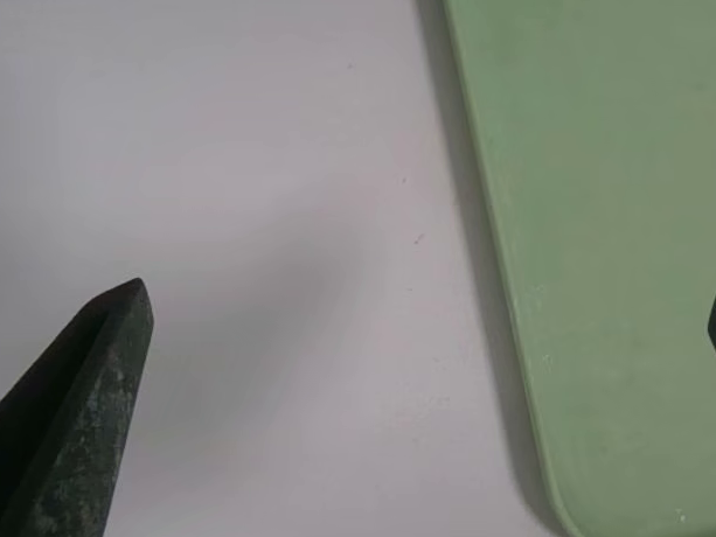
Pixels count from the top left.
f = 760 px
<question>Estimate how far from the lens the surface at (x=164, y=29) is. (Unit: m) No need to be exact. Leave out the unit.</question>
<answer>0.26</answer>
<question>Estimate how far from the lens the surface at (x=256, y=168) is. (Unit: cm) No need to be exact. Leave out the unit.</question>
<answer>25</answer>
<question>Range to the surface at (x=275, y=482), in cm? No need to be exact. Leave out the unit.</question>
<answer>24</answer>
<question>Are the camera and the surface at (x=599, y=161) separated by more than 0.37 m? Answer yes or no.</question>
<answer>no</answer>
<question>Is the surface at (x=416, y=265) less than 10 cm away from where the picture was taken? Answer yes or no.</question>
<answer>no</answer>
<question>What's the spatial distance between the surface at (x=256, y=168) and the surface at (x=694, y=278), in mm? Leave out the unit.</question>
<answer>150</answer>
